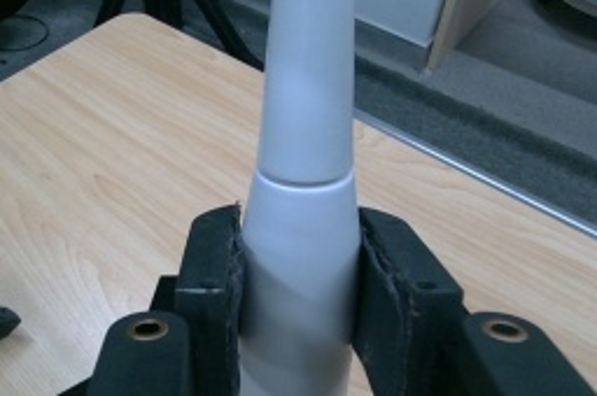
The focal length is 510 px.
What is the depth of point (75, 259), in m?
0.344
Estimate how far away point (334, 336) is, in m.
0.093
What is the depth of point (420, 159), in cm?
40.0
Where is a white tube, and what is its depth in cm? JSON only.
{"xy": [301, 215], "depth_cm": 8.3}
